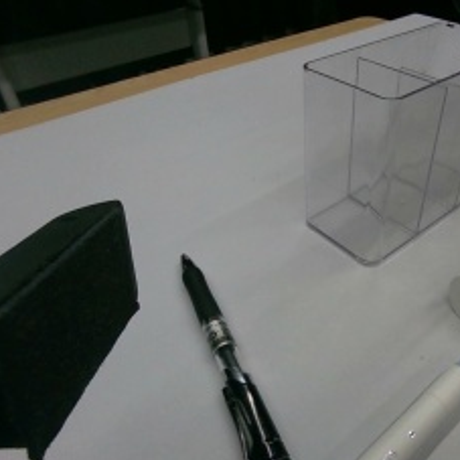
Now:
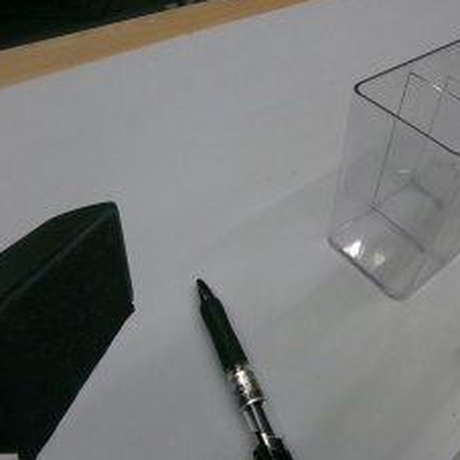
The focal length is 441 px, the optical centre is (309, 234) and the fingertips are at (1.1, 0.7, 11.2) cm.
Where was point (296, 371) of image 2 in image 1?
[270, 326]
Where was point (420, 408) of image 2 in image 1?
[389, 353]
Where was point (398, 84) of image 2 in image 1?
[349, 64]
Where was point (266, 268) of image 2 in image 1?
[247, 247]
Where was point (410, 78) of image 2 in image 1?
[360, 60]
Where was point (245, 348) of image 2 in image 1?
[221, 306]
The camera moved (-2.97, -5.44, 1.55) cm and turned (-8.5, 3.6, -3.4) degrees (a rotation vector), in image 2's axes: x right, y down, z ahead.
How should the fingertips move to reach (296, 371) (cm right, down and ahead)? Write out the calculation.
In image 1: (270, 326)
Lens distortion: small
Without the rotation = (270, 326) rotated by (8.5, -3.6, 3.4) degrees = (239, 257)
Disparity in y = 257 − 371 = -114 px
Pixels from centre = 257 − 234 = 23 px
Depth = (focal length × move down − pixels from centre × move ahead) / disparity = (441 × (-5.44) − 23 × 1.55) / (-114) = (-2399.04 − 35.65) / (-114) = -2434.69 / (-114) = 21.4 cm
Right of the camera = (x − centre x) × depth / focal length = (296 − 309) × 21.4 / 441 = -0.6 cm
Down from the camera = (y − centre y) × depth / focal length = (371 − 234) × 21.4 / 441 = 6.6 cm
From the fingertips = (right, down, depth) − fingertips = (-0.6, 6.6, 21.4) − (1.1, 0.7, 11.2) = (-1.7, 5.9, 10.2) cm
Between the fingers? no
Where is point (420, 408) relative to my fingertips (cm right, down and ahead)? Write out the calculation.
In image 1: (389, 353)
Lens distortion: small
Without the rotation = (389, 353) rotated by (8.5, -3.6, 3.4) degrees = (354, 288)
Disparity in y = 288 − 408 = -120 px
Pixels from centre = 288 − 234 = 54 px
Depth = (focal length × move down − pixels from centre × move ahead) / disparity = (441 × (-5.44) − 54 × 1.55) / (-120) = (-2399.04 − 83.7) / (-120) = -2482.74 / (-120) = 20.7 cm
Right of the camera = (x − centre x) × depth / focal length = (420 − 309) × 20.7 / 441 = 5.2 cm
Down from the camera = (y − centre y) × depth / focal length = (408 − 234) × 20.7 / 441 = 8.2 cm
From the fingertips = (right, down, depth) − fingertips = (5.2, 8.2, 20.7) − (1.1, 0.7, 11.2) = (4.1, 7.5, 9.5) cm
Between the fingers? no
